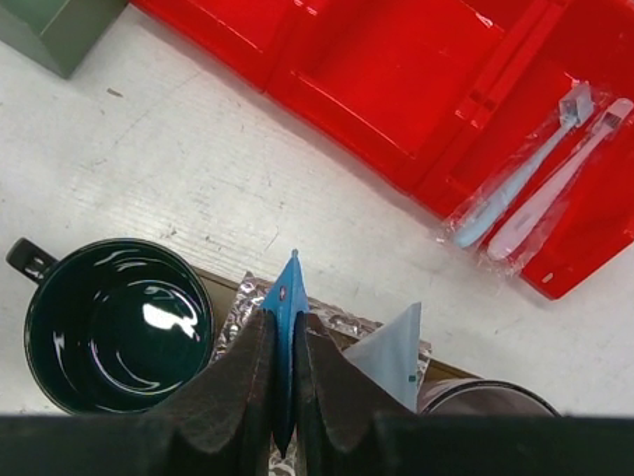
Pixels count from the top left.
Is the small blue toothpaste tube seen at 286,289 or the translucent pink mug seen at 486,399 the nearer one?
A: the small blue toothpaste tube B: the translucent pink mug
A
How far does the camera sit from the dark green glossy mug seen at 119,325?
A: 19.7 centimetres B: 33.1 centimetres
B
Depth estimate for the spot at pixel 220,293, please.
A: 118.6 centimetres B: 64.3 centimetres C: 34.9 centimetres
C
Figure out whether the spot at pixel 98,149 or the spot at pixel 230,336 is nearer the camera.
A: the spot at pixel 98,149 B: the spot at pixel 230,336
B
